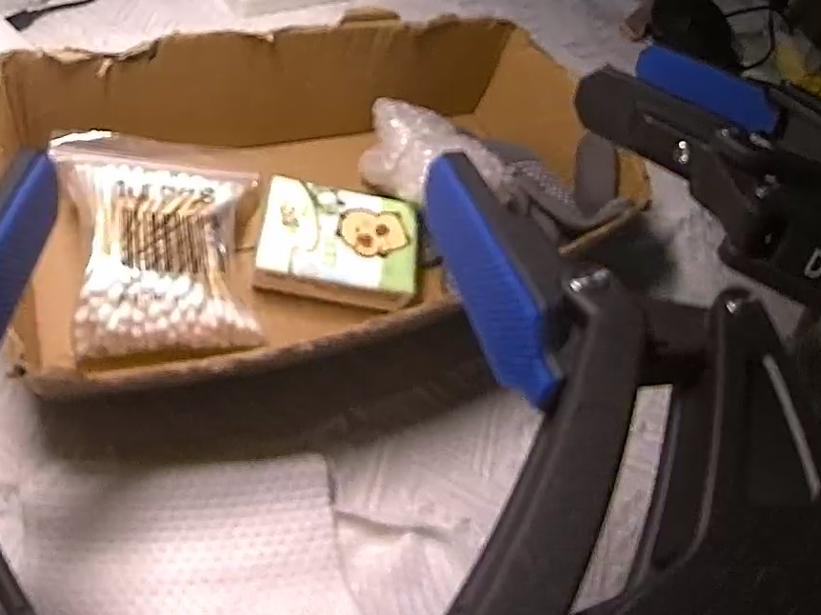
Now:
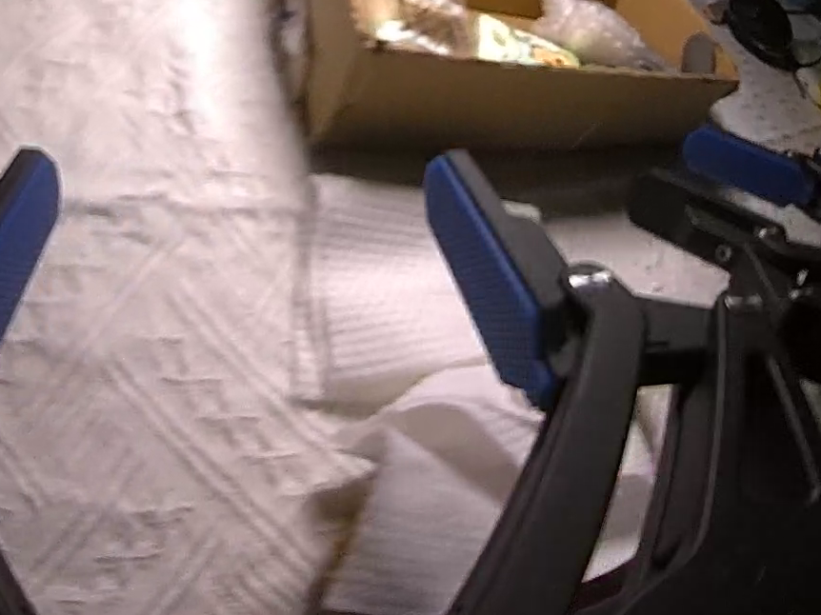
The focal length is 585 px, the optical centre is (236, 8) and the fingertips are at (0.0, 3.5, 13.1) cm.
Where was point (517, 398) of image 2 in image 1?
out of view
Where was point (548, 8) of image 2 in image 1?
[380, 134]
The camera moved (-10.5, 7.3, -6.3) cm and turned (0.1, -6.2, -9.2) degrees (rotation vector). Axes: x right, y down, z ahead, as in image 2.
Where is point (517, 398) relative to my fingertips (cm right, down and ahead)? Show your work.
Match in image 1: out of view, so can't triangulate
Estimated depth ≈ 12.4 cm
Right of the camera ≈ 8.0 cm
Down from the camera ≈ 11.0 cm
From the fingertips = (right, down, depth) - fingertips = (8.0, 11.0, 12.4) - (0.0, 3.5, 13.1) = (8.0, 7.5, -0.7) cm
Is that point where the fingertips would close? no
